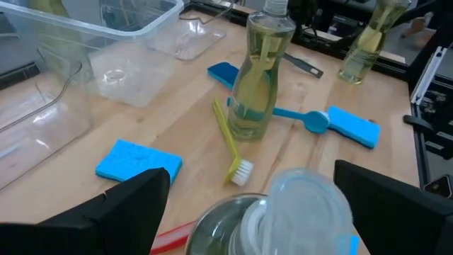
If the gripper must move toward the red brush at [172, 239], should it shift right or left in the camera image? left
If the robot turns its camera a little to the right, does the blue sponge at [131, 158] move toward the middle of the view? no
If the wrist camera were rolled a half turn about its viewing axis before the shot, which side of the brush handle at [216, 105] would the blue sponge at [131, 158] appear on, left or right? right
